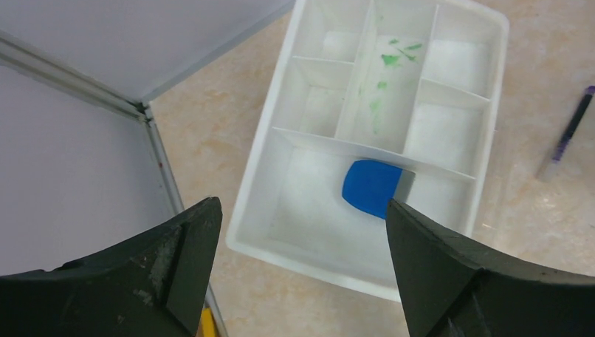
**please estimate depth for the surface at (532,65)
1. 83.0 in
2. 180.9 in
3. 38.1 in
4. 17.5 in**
4

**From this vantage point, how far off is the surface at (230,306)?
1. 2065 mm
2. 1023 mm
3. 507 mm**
3

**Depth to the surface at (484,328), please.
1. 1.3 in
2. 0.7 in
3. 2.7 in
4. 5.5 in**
3

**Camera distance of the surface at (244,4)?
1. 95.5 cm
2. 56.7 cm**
2

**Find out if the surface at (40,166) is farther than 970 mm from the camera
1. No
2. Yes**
1

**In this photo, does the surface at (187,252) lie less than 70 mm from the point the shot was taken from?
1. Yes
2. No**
2

